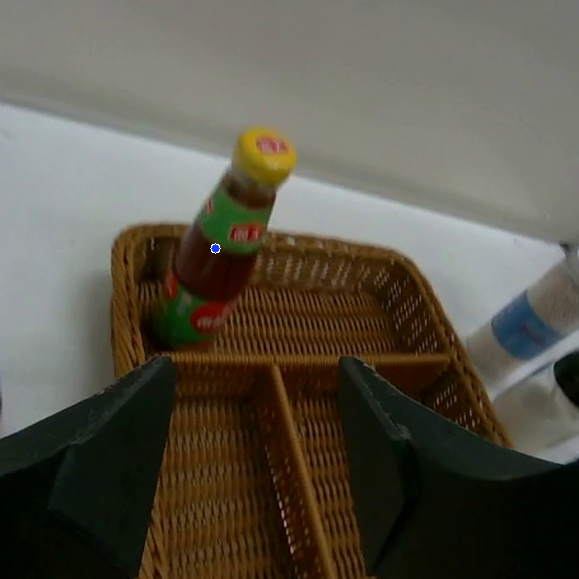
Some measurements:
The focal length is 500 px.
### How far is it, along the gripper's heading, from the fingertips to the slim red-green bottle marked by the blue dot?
about 0.133 m

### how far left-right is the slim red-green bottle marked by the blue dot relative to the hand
0.027 m to the left

